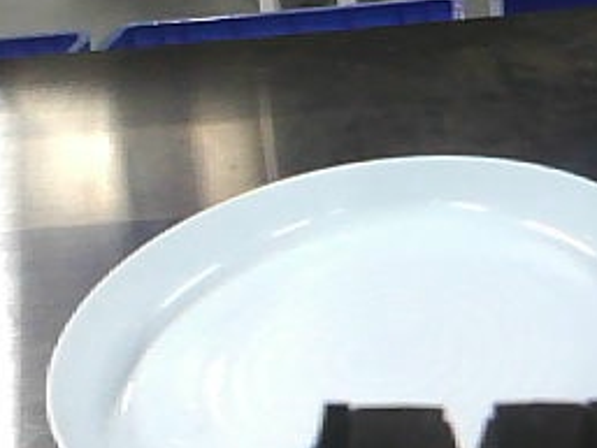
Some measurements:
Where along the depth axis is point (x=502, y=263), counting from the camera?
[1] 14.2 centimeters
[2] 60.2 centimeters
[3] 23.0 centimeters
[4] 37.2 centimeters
4
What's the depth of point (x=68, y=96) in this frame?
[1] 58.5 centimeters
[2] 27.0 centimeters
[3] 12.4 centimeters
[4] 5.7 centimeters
1
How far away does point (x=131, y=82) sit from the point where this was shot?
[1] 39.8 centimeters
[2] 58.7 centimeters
2
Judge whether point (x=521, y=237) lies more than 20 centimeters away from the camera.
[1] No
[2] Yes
2
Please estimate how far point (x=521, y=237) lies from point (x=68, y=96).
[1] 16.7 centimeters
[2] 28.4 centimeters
2
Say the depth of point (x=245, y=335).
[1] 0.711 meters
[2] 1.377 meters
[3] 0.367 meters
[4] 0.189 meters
3
